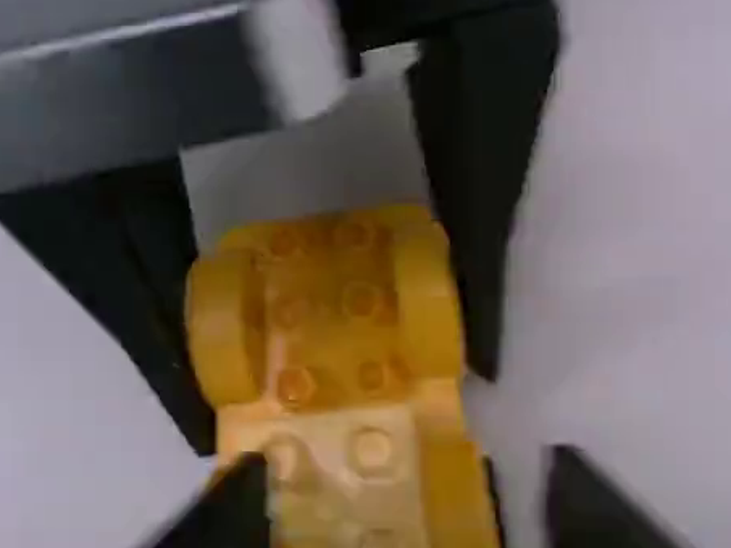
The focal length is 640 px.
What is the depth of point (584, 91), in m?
0.183
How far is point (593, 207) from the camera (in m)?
0.169
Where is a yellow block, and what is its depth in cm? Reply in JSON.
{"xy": [325, 326], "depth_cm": 13.6}
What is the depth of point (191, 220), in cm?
16.5
